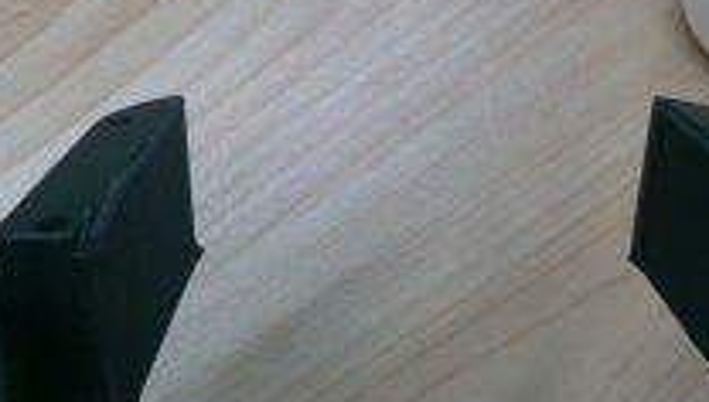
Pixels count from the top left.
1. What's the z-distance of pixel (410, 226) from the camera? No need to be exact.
13 cm.
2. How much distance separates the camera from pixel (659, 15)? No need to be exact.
16 cm.
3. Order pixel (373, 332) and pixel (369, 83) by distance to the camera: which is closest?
Pixel (373, 332).
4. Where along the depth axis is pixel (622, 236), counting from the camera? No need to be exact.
13 cm.
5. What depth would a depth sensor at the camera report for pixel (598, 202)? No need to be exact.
14 cm.
